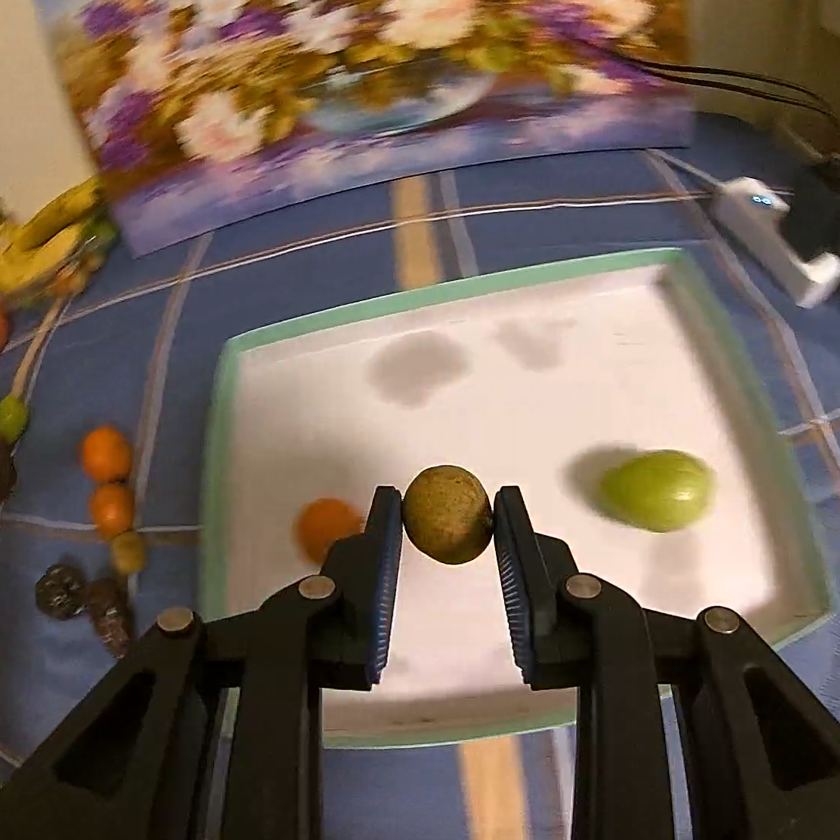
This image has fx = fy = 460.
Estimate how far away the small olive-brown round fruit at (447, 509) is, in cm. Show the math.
Physical size: about 2.6 cm
Edges: (447, 465), (447, 564)
Apparent size = 564 - 465 = 99 px
Distance = focal length * physical size / apparent size = 460 * 2.6 / 99 = 12.1 cm
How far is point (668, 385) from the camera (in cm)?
24.1
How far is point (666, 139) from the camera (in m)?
0.369
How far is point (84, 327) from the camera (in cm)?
36.0
